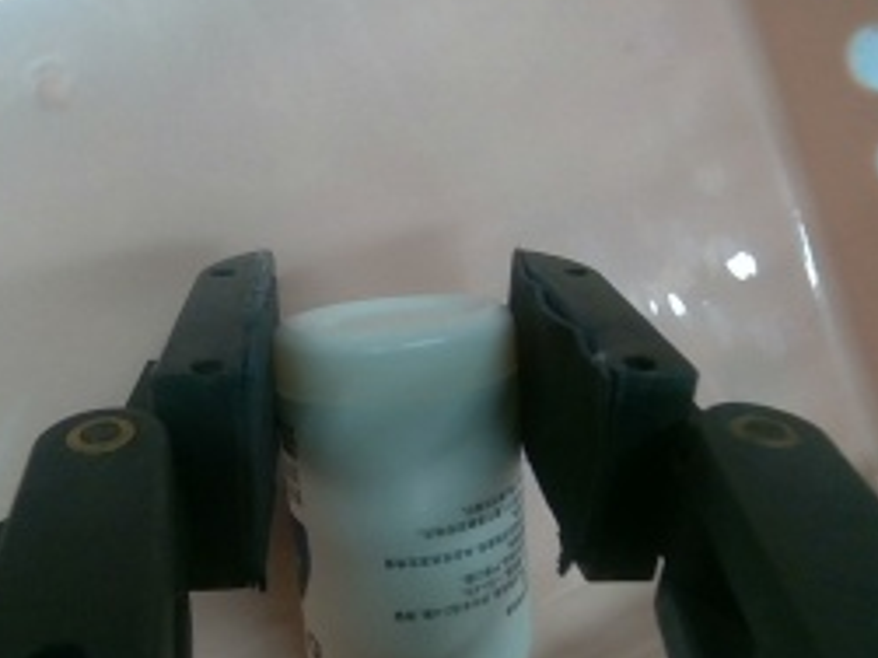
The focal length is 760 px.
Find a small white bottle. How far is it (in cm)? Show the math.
Position in the image: (407, 470)
Edges: (302, 548), (522, 533)
Apparent size = √((522 - 302)² + (548 - 533)²) = 221 px
Real size ≈ 2.8 cm
Distance = focal length × real size / apparent size = 760 × 2.8 / 221 = 9.6 cm
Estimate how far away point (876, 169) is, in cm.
10.7
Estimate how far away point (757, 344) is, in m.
0.126
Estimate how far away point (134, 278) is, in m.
0.108
